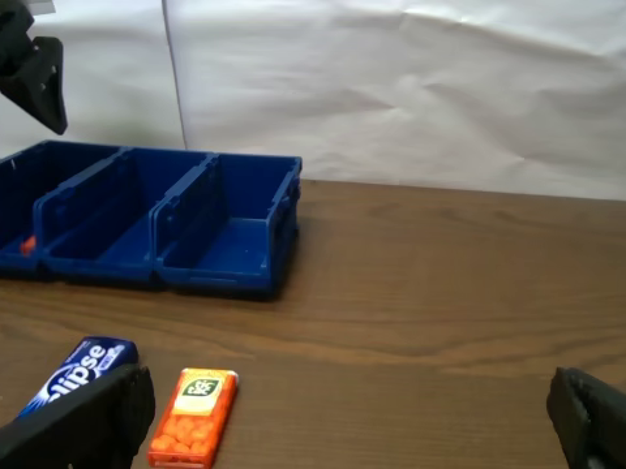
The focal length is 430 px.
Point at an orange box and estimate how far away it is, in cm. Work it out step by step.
Location: (191, 429)
Endpoints: (165, 410), (222, 428)
Apparent size = √((222 − 165)² + (428 − 410)²) = 60 px
Actual size ≈ 3.8 cm
Distance = focal length × actual size / apparent size = 430 × 3.8 / 60 = 27.2 cm
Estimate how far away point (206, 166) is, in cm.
43.5
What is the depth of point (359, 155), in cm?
59.3
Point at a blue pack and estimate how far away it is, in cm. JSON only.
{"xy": [101, 353], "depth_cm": 28.6}
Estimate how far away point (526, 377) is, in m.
0.321
